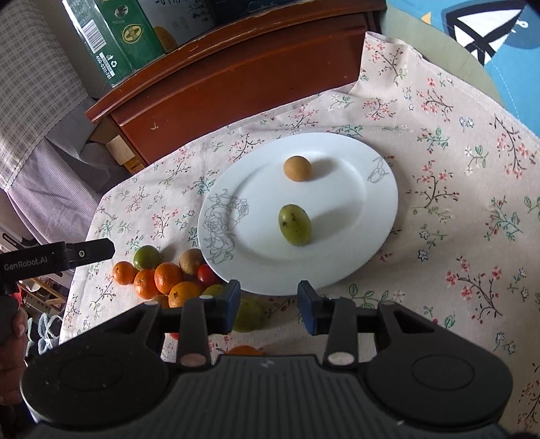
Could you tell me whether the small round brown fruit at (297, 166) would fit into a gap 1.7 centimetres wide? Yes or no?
no
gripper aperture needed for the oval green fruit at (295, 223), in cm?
Somewhere near 3 centimetres.
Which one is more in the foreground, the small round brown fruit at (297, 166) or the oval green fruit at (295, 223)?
The oval green fruit, it seems.
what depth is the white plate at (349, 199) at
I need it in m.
Around 0.23 metres.
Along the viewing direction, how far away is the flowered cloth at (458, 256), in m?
Roughly 0.16 metres.
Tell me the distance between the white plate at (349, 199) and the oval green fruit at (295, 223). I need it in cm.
That's roughly 7 centimetres.
